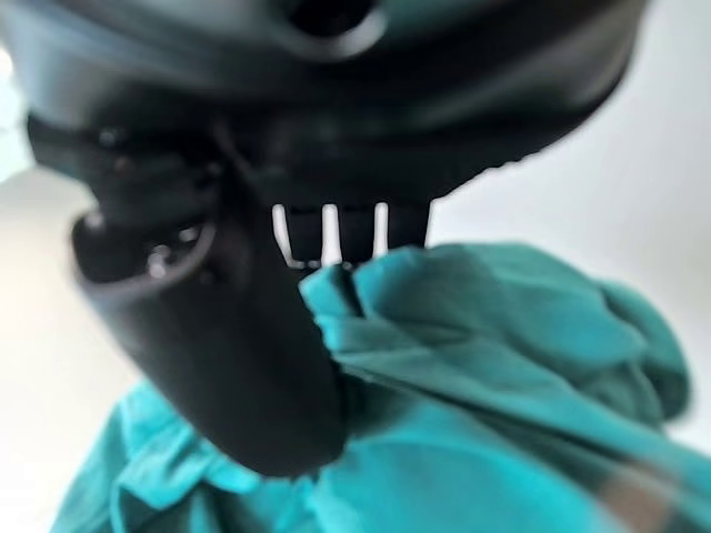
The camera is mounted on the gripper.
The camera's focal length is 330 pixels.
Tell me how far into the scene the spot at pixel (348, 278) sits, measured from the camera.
Somewhere near 12.4 centimeters.
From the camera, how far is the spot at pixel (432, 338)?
About 10.5 centimeters from the camera.
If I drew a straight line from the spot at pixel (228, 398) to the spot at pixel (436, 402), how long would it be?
Looks like 5.6 centimeters.
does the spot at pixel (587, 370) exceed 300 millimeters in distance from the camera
no
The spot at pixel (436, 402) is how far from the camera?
Maybe 9.5 centimeters.
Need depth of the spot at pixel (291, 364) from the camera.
I'd estimate 7.6 centimeters.
